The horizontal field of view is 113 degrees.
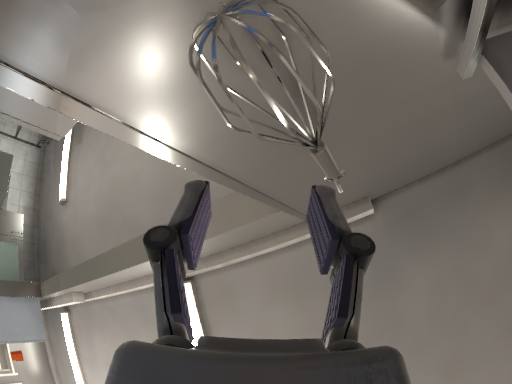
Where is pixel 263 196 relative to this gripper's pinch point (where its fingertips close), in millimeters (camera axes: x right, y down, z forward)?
(20, 2, 617)

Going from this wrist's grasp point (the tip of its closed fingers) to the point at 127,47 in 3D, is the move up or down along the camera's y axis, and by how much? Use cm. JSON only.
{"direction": "up", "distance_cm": 16.5}

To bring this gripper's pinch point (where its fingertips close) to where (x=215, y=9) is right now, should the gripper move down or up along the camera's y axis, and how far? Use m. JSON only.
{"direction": "up", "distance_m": 0.195}

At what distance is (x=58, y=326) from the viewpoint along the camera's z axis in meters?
2.468

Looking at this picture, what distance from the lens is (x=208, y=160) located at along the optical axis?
491 millimetres

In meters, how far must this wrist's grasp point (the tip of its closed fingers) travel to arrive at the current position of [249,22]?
0.221

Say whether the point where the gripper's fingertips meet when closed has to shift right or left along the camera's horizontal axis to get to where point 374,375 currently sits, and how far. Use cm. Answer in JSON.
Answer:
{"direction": "right", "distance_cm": 2.4}

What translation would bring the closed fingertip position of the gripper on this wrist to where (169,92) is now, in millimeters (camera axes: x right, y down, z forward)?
(-113, -140, 168)

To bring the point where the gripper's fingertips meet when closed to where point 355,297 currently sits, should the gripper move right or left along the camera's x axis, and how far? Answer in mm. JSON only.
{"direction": "right", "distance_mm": 31}

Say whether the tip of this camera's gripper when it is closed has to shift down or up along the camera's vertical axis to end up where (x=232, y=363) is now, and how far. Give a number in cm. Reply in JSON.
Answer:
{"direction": "down", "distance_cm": 2.5}

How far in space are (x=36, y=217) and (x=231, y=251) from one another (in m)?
4.035

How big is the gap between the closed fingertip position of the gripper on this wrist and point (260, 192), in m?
0.587

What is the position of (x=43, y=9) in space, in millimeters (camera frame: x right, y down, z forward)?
(-196, -168, 138)

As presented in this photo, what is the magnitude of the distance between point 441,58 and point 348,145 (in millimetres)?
304

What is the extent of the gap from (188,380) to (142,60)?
297 millimetres

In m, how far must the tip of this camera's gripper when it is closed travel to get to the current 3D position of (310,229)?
0.029

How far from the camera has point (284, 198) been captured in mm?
838

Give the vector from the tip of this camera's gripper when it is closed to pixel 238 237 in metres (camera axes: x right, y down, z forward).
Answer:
(-0.084, 0.202, 1.067)

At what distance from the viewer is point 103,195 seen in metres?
2.351

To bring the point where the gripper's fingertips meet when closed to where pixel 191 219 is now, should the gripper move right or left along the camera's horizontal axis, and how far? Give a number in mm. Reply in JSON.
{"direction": "left", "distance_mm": 30}
